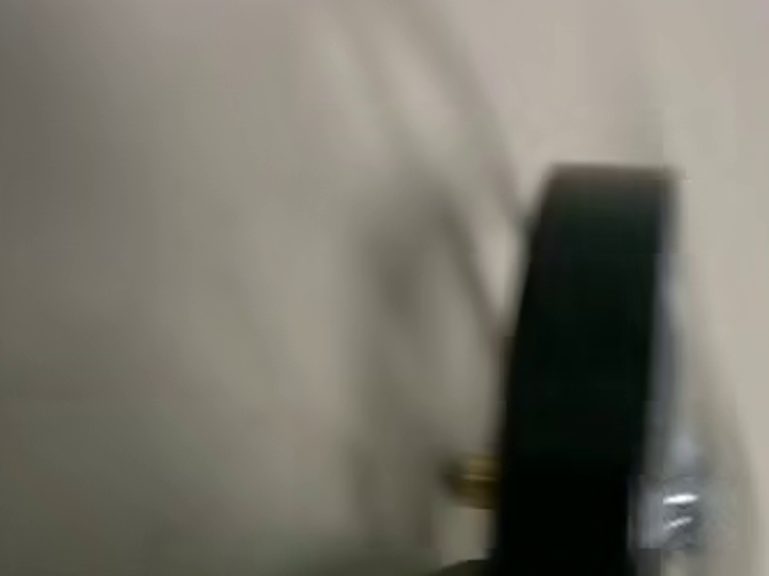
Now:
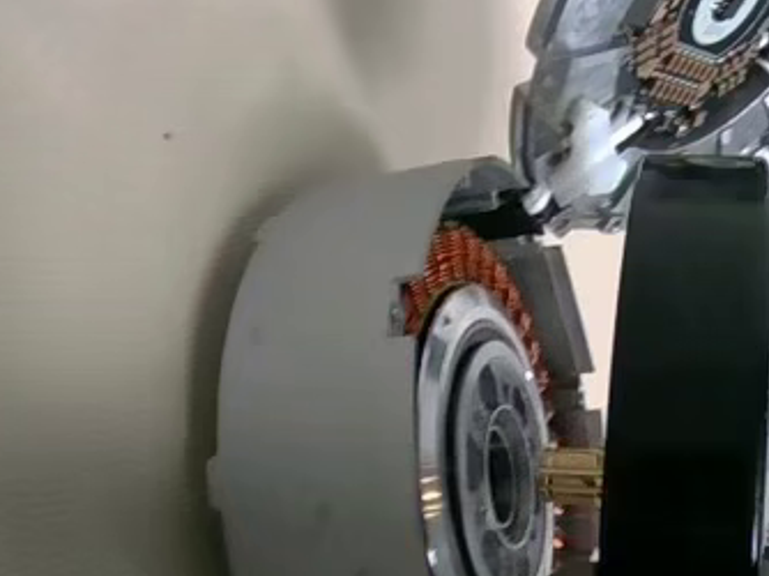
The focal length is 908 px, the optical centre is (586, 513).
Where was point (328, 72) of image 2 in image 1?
out of view
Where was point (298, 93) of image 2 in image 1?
out of view
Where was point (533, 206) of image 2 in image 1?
out of view
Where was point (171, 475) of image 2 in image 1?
out of view
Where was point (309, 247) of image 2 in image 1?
out of view
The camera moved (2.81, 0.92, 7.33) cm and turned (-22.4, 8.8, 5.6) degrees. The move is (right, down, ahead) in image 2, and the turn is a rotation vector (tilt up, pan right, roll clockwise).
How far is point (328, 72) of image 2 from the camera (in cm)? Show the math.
In image 1: out of view, so can't triangulate
Estimated depth ≈ 14.1 cm
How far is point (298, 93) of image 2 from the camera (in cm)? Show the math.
In image 1: out of view, so can't triangulate
Estimated depth ≈ 13.3 cm
